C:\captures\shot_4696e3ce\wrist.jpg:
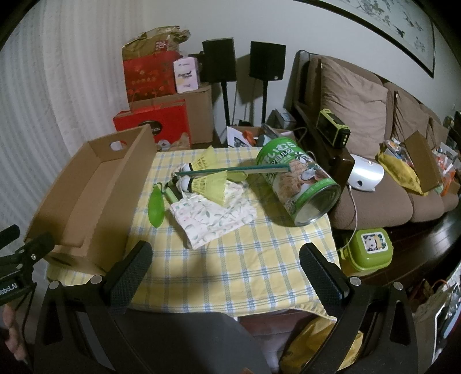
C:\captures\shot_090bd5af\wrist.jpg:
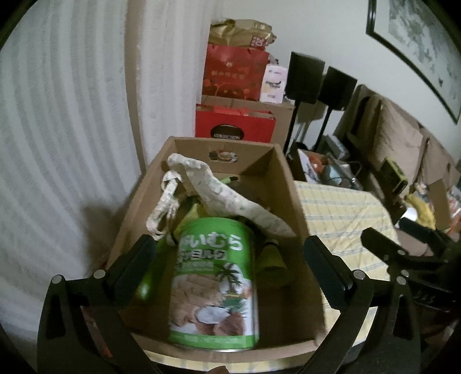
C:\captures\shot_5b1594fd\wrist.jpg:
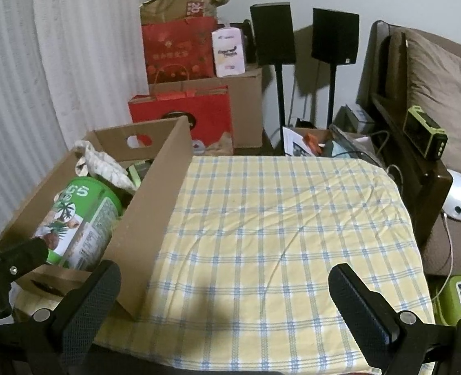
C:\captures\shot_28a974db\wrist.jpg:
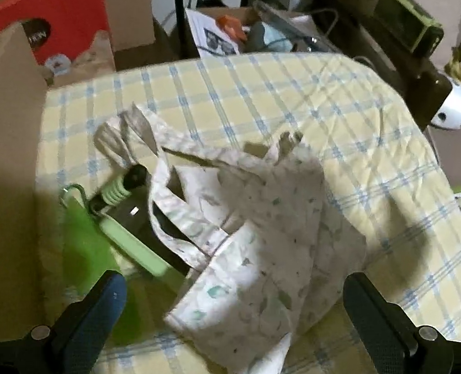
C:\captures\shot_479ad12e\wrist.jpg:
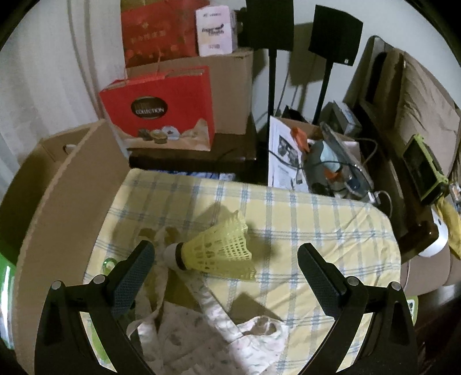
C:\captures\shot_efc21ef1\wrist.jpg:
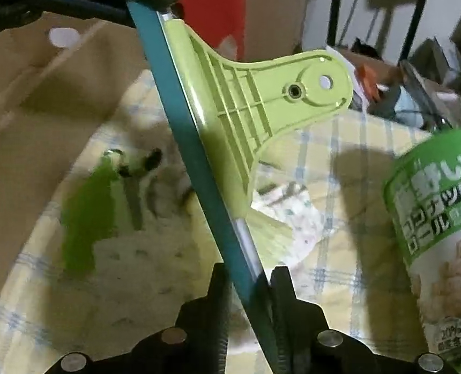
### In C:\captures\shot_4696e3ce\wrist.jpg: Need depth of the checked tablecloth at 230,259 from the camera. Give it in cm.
25.7

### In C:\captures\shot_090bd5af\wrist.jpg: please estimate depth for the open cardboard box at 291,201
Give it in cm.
24.7

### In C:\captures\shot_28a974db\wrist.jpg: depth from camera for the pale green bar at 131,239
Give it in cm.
15.6

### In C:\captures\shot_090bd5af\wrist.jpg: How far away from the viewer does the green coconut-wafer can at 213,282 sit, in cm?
14.6

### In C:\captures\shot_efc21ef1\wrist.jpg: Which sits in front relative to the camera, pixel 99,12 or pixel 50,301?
pixel 99,12

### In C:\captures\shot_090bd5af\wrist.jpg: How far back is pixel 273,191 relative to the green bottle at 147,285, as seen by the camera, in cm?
13.4

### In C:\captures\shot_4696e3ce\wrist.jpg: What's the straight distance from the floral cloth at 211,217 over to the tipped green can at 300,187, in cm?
14.3

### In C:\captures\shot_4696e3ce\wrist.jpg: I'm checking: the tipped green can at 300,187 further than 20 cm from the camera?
yes

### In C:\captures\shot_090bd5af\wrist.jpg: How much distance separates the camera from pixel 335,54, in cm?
68.3

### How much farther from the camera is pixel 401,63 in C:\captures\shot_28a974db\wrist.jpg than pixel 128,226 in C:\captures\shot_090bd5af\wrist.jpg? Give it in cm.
21.8

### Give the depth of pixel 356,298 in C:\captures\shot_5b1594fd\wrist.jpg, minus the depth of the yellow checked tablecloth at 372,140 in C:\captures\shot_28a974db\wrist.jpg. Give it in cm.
-17.2

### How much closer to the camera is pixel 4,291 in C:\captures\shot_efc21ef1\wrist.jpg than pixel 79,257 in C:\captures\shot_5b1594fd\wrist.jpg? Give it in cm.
4.8

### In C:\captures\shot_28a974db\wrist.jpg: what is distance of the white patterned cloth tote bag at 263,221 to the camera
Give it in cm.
16.9

